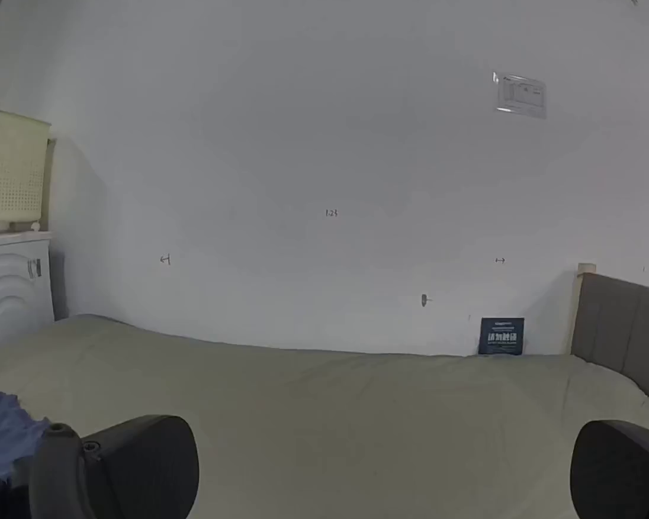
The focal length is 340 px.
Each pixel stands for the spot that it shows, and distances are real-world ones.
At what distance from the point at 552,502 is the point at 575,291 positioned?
0.921 meters

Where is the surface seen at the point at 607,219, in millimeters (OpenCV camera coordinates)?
(1113, -165, 1002)

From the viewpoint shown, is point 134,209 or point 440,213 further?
point 134,209

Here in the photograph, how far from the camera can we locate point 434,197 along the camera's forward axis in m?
1.087

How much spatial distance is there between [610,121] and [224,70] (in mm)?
1570

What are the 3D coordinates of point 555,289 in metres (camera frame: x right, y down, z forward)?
(0.861, 0.115, 1.058)

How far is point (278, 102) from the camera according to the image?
44.01 inches

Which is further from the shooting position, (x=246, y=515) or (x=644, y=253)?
(x=644, y=253)

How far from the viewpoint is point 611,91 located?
3.087 ft

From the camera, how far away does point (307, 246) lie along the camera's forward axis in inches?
45.37

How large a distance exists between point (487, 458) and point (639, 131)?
1484mm

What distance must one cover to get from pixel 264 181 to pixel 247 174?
2.72 inches

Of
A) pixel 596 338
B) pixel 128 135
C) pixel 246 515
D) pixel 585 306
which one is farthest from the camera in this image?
pixel 128 135

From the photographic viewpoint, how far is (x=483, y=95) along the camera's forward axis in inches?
40.51

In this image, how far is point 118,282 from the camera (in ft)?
4.145

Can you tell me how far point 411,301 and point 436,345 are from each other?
0.192m

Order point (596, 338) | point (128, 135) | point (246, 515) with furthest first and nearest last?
point (128, 135) > point (596, 338) > point (246, 515)

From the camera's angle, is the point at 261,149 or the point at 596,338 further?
the point at 261,149

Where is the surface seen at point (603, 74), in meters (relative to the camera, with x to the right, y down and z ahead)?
(1.143, -0.811, 0.939)

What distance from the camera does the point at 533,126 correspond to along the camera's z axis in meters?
1.014

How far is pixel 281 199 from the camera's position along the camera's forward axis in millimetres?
1147

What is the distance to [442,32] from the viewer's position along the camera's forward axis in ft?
3.350

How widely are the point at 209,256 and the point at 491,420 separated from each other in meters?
1.037
